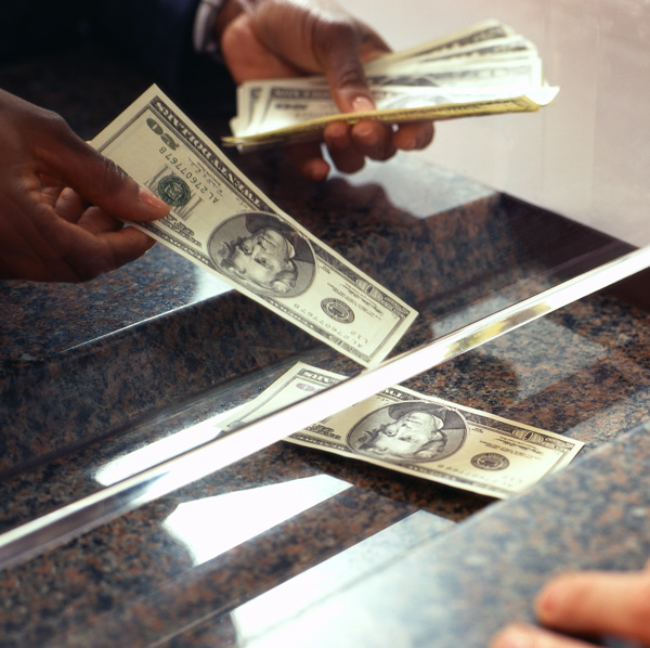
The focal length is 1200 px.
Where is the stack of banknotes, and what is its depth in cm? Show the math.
Location: (405, 88)
Opposite edges: (233, 120), (538, 62)
Size in the image = sqrt((538 - 233)^2 + (120 - 62)^2) = 310 px
Real size: about 14.8 cm
Distance from the camera = focal length * real size / size in the image = 1200 * 14.8 / 310 = 57.3 cm
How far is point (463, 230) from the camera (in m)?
0.526
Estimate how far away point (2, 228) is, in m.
0.419
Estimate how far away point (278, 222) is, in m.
0.472
